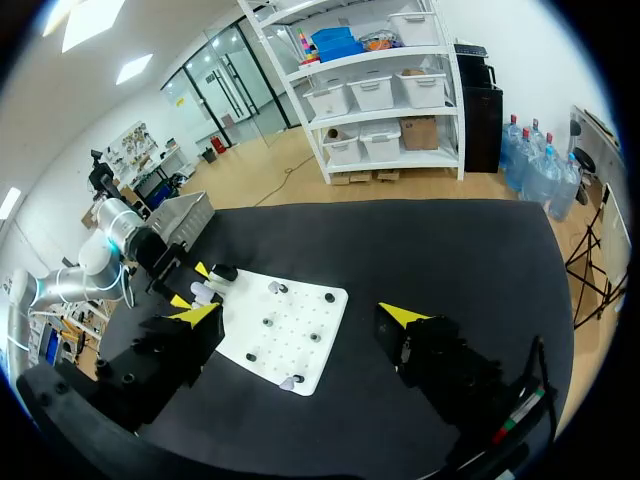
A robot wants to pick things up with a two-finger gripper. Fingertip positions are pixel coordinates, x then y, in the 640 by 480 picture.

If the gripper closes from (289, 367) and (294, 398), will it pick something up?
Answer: Yes

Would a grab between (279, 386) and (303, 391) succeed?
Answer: Yes

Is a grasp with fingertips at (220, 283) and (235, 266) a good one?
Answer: Yes

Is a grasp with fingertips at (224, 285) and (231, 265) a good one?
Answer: Yes

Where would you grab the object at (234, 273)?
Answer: [[221, 286], [233, 263]]

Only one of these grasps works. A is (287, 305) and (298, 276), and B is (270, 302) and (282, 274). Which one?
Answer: B

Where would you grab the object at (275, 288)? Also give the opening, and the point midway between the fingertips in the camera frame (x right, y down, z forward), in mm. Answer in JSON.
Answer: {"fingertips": [[277, 304], [278, 274]], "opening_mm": 56, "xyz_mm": [-47, 90, 332]}

